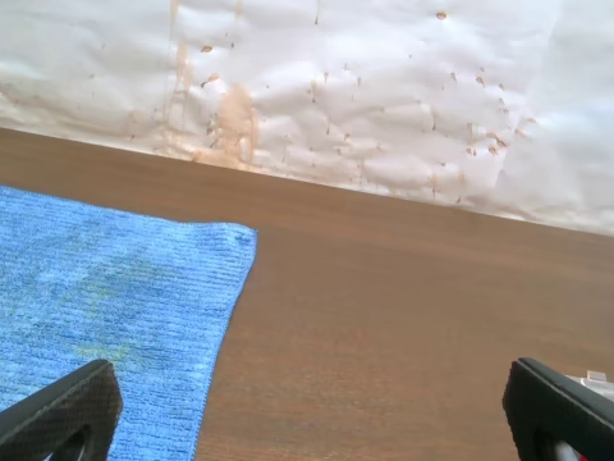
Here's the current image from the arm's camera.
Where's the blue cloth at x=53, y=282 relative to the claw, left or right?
Left.

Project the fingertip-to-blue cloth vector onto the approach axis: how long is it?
The blue cloth: 21 cm.

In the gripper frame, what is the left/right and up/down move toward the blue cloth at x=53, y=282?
Go 22 cm left and 12 cm down.

